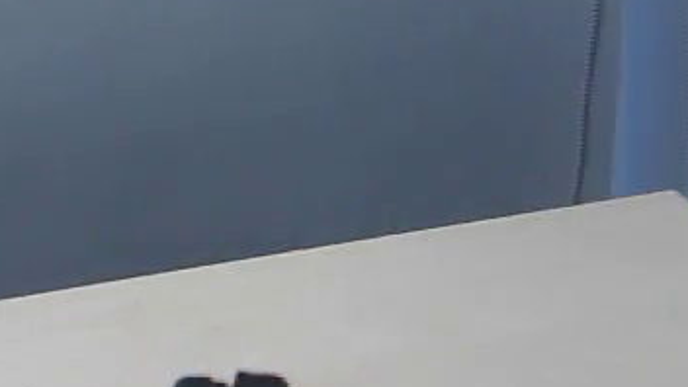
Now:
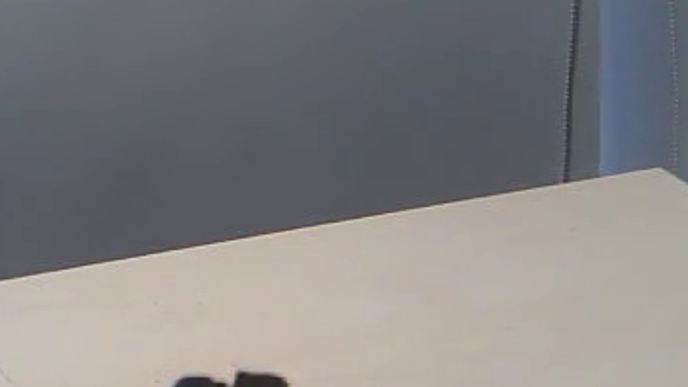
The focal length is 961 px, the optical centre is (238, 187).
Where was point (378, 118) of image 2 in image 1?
[394, 119]
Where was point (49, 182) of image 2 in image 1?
[70, 180]
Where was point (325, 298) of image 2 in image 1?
[343, 325]
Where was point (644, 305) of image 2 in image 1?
[652, 345]
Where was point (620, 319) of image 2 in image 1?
[629, 359]
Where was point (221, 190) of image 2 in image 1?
[238, 188]
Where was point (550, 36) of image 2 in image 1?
[567, 39]
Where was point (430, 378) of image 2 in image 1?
out of view
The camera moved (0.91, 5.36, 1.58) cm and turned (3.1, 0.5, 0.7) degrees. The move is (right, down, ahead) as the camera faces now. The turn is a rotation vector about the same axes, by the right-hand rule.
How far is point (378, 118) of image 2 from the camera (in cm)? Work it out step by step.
Same point in image 1: (394, 119)
Lens distortion: small
Corrected for the turn = (394, 119) rotated by (-3.1, -0.5, -0.7) degrees = (385, 169)
Shift in y = 169 - 118 = 51 px
Pixels from centre = 169 - 187 = -18 px
Depth = (focal length · move down - pixels from centre · move ahead) / shift = (961 · 5.36 - (-18) · 1.58) / 51 = (5150.96 - (-28.44)) / 51 = 5179.4 / 51 = 101.6 cm
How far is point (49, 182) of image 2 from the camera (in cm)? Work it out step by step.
Same point in image 1: (70, 180)
Lens distortion: small
Corrected for the turn = (70, 180) rotated by (-3.1, -0.5, -0.7) degrees = (61, 234)
Shift in y = 234 - 182 = 52 px
Pixels from centre = 234 - 187 = 47 px
Depth = (focal length · move down - pixels from centre · move ahead) / shift = (961 · 5.36 - 47 · 1.58) / 52 = (5150.96 - 74.26) / 52 = 5076.7 / 52 = 97.6 cm
